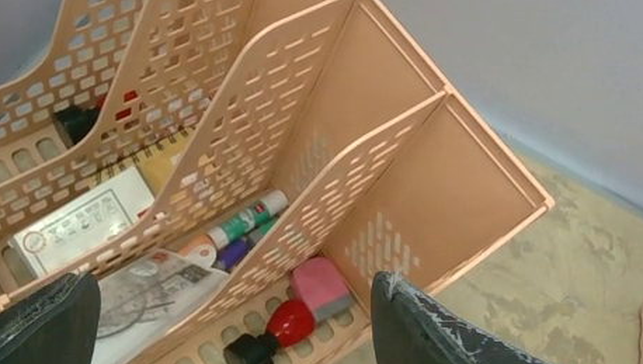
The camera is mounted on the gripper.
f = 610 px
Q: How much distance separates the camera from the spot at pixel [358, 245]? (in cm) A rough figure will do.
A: 49
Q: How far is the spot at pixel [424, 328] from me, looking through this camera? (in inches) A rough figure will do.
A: 4
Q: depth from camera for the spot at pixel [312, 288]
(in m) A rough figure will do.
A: 0.53
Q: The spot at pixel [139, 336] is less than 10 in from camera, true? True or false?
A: False.
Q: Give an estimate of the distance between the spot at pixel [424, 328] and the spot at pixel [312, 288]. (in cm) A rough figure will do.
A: 43
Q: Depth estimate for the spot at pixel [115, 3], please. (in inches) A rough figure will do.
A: 18
